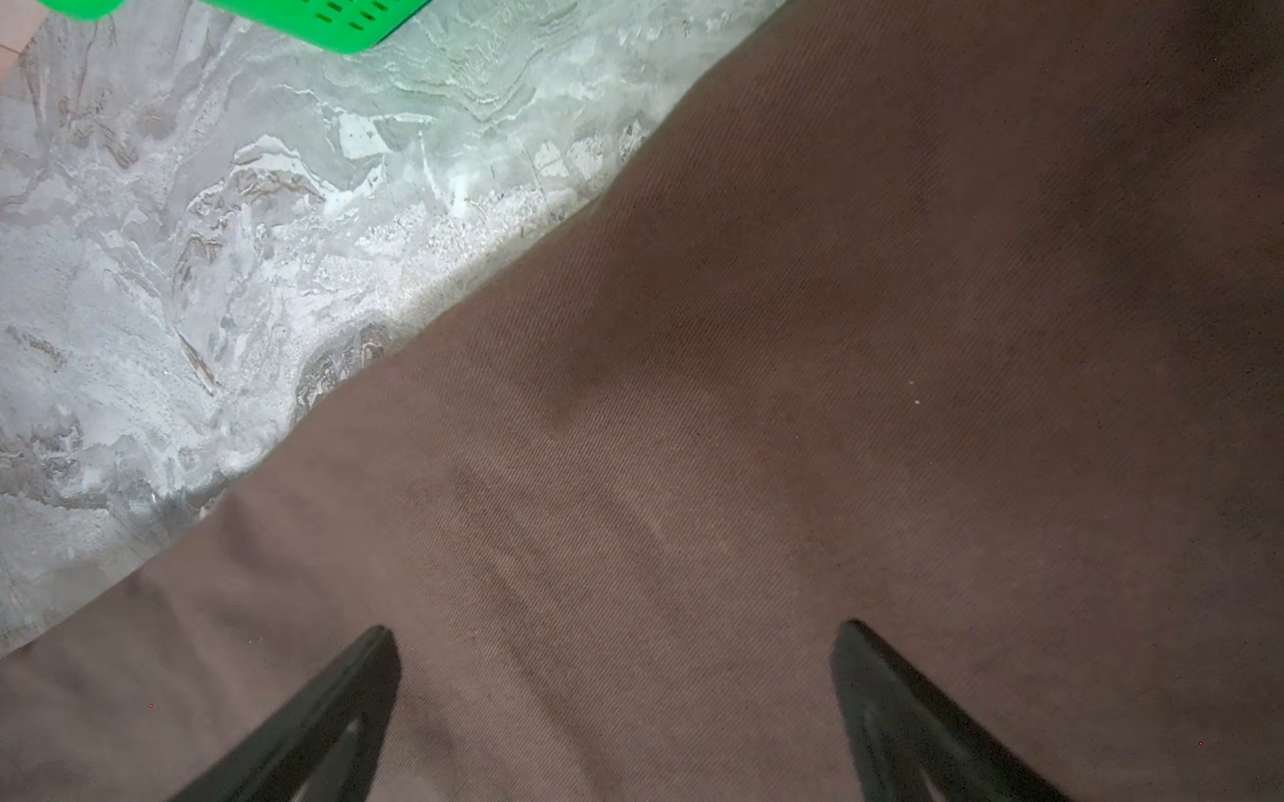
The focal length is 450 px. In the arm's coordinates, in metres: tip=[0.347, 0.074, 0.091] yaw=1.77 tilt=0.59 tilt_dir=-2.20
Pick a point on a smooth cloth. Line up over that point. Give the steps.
Smooth cloth: pixel (765, 416)
Going straight down, the gripper lands at: (684, 544)
Gap right in the picture ≈ 0.026 m
Gap up in the picture ≈ 0.042 m
Picture right, in the arm's axes = (cos(yaw), sin(yaw)) = (cos(1.77), sin(1.77)) = (-0.198, 0.980)
Picture up, in the arm's axes = (-sin(yaw), cos(yaw)) = (-0.980, -0.198)
Move = gap right · picture right + gap up · picture up = 0.026 · (-0.198, 0.980) + 0.042 · (-0.980, -0.198) = (-0.046, 0.017) m
Target = tip + move = (0.347, 0.074) + (-0.046, 0.017) = (0.301, 0.091) m
Length of the move = √((-0.046)² + 0.017²) = 0.049 m
Lined up before the move (within 0.02 m)? 0.049 ≥ 0.02, so no
